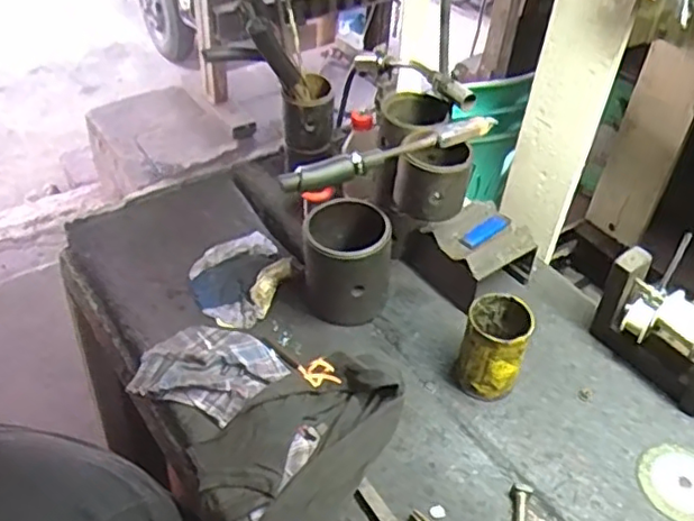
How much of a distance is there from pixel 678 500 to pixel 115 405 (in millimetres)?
878

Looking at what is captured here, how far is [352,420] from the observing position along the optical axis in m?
0.805

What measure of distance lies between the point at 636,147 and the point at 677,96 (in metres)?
0.135

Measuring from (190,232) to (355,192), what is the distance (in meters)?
0.247

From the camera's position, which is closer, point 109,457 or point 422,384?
point 109,457

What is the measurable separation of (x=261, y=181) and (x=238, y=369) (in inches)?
15.44

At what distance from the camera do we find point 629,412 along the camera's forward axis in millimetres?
833

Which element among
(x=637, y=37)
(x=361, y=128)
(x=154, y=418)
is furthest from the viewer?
(x=637, y=37)

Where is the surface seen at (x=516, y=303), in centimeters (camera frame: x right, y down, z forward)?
(20.2, 5.2, 82.1)

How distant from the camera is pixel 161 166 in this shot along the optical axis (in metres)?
2.866

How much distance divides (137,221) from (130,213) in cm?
5.3

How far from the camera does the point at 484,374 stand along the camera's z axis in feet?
2.643

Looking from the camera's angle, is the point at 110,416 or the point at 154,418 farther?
the point at 110,416

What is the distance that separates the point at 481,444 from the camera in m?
0.793

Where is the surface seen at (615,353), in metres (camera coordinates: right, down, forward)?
(0.350, 0.120, 0.892)

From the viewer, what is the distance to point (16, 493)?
1.930 feet

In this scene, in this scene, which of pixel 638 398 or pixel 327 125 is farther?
pixel 327 125

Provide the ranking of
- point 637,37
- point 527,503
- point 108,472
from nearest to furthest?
point 108,472 → point 527,503 → point 637,37

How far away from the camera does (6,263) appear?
2375 mm

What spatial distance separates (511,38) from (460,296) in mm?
1622

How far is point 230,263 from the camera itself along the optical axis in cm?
98.4

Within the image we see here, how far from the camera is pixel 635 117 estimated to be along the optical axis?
126.2 centimetres

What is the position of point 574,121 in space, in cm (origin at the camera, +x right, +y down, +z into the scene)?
(34.0, -20.7, 102.5)
